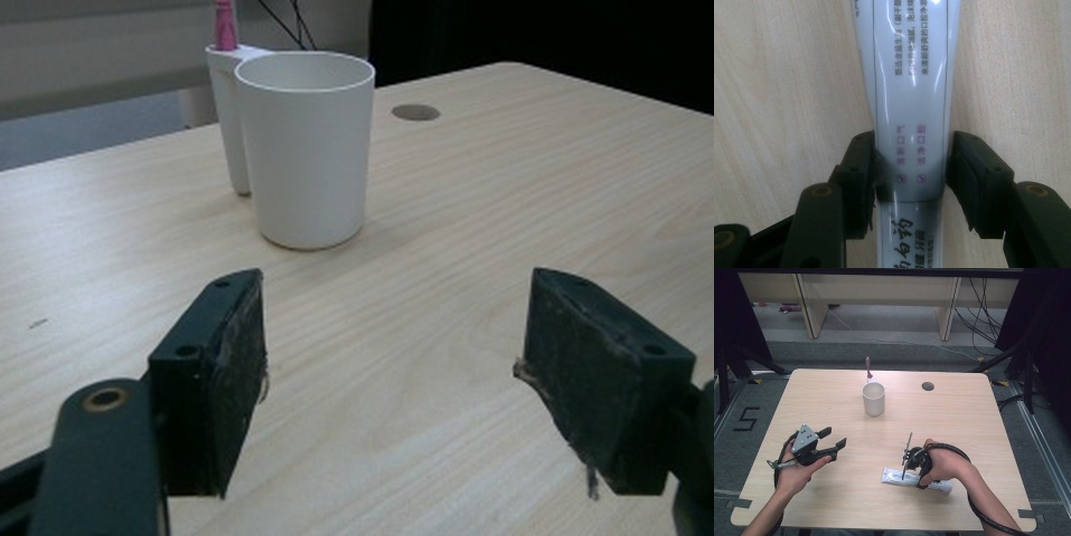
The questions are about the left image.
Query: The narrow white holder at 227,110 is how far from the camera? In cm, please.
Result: 30.3
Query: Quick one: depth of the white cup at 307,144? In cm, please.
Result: 24.5
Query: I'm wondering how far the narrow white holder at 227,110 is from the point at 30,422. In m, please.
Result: 0.202
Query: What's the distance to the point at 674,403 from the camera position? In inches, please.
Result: 2.7
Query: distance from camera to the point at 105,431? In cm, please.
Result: 6.0
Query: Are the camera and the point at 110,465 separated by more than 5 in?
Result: nope
